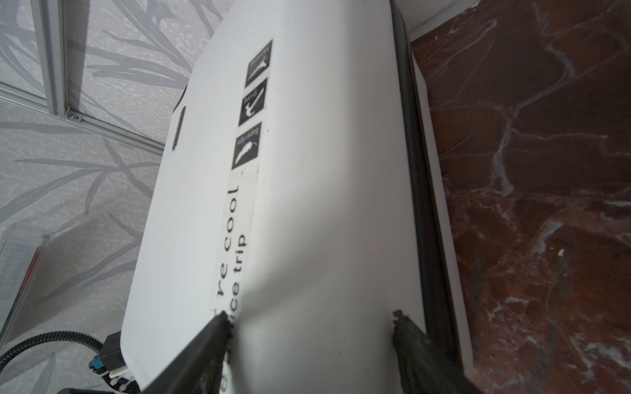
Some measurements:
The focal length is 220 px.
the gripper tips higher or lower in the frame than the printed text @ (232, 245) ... lower
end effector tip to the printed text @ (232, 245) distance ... 4.7 cm
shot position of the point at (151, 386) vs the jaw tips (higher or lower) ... lower
